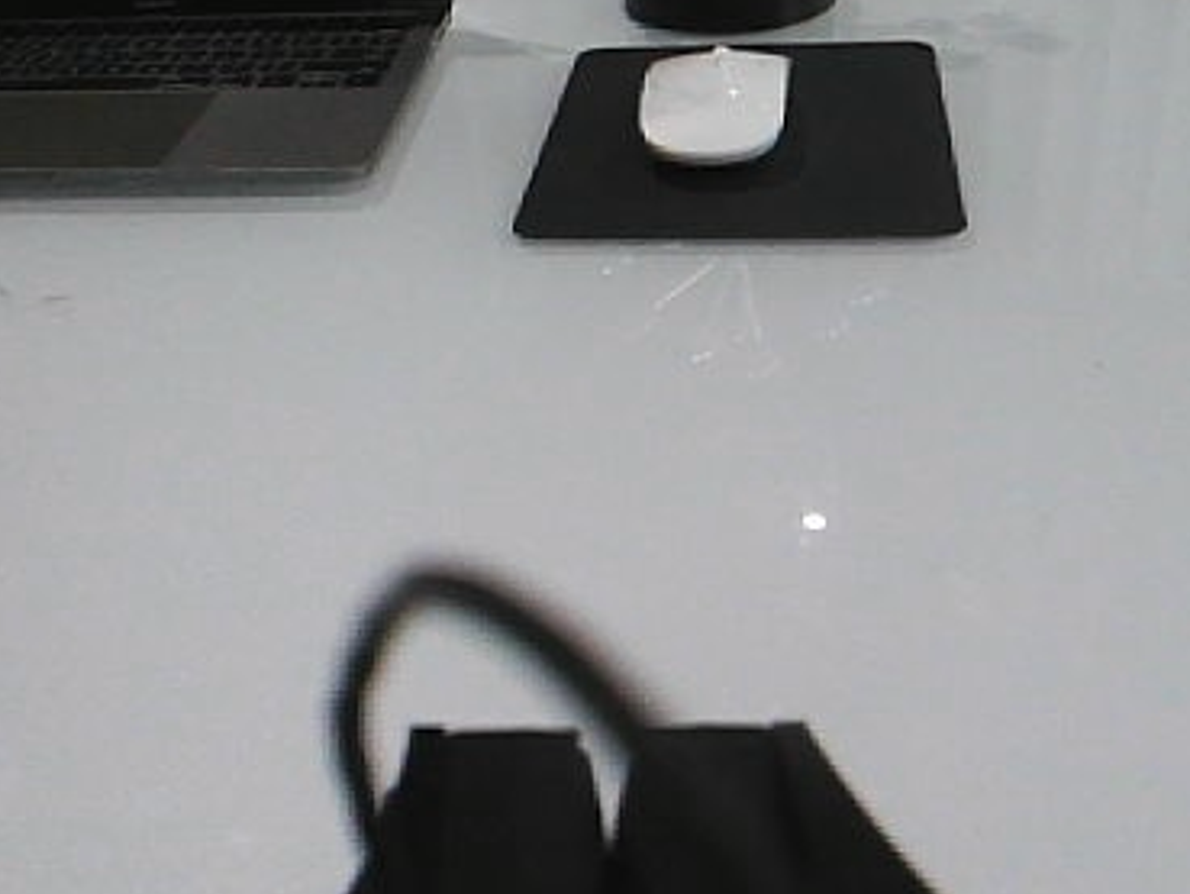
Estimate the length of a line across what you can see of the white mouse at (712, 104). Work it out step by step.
Actual size ≈ 5.6 cm
Endpoints: (640, 104), (782, 104)
Size in pixels = 782 - 640 = 142 px
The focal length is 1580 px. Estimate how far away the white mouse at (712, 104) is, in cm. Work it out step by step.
Distance = focal length · actual size / size in pixels = 1580 · 5.6 / 142 = 62.3 cm
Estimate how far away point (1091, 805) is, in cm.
33.0
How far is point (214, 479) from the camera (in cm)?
45.5
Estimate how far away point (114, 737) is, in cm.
36.5
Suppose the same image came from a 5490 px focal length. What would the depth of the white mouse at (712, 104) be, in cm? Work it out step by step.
Distance = focal length · actual size / size in pixels = 5490 · 5.6 / 142 = 216.5 cm
